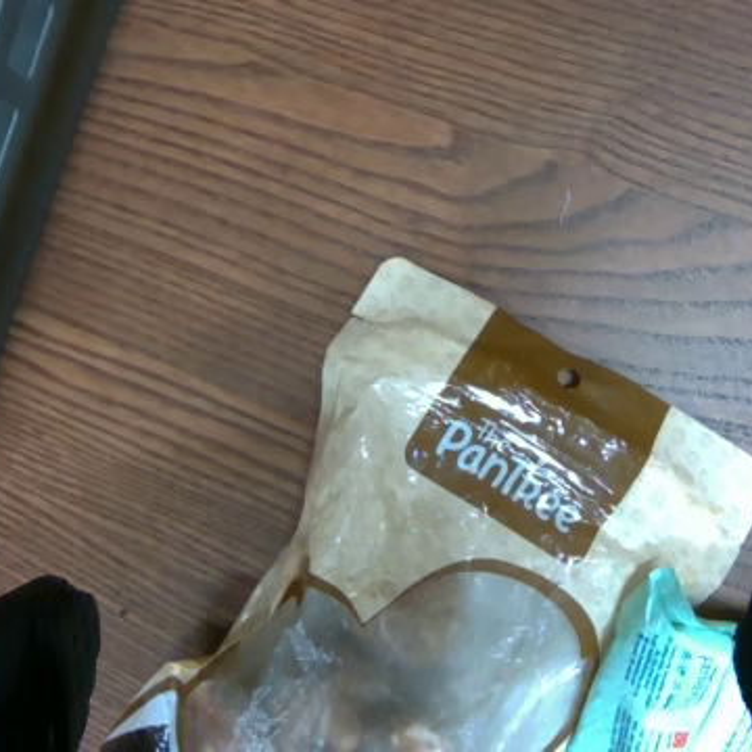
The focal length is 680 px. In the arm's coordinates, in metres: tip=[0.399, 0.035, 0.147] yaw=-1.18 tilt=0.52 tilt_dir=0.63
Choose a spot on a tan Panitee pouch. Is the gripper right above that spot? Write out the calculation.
Tan Panitee pouch: at (517, 481)
Where the gripper would land: (458, 498)
Error right in the image ≈ 0.019 m
Error up in the image ≈ 0.005 m
Image right, in the arm's axes = (cos(yaw), sin(yaw)) = (cos(-1.18), sin(-1.18)) = (0.381, -0.925)
Image up, in the arm's axes = (-sin(yaw), cos(yaw)) = (0.925, 0.381)
Move = error right · image right + error up · image up = 0.019 · (0.381, -0.925) + 0.005 · (0.925, 0.381) = (0.012, -0.016) m
New position = tip + move = (0.399, 0.035) + (0.012, -0.016) = (0.411, 0.019) m
Distance to move = √(0.012² + (-0.016)²) = 0.02000 m
Lined up (within 0.02 m)? 0.02000 ≥ 0.02, so no
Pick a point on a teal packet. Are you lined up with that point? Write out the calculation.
Teal packet: at (665, 702)
Where the gripper would land: (458, 498)
Error right in the image ≈ 0.064 m
Error up in the image ≈ -0.060 m
Image right, in the arm's axes = (cos(yaw), sin(yaw)) = (cos(-1.18), sin(-1.18)) = (0.381, -0.925)
Image up, in the arm's axes = (-sin(yaw), cos(yaw)) = (0.925, 0.381)
Move = error right · image right + error up · image up = 0.064 · (0.381, -0.925) + (-0.060) · (0.925, 0.381) = (-0.031, -0.082) m
New position = tip + move = (0.399, 0.035) + (-0.031, -0.082) = (0.368, -0.047) m
Distance to move = √((-0.031)² + (-0.082)²) = 0.088 m
Lined up (within 0.02 m)? 0.088 ≥ 0.02, so no
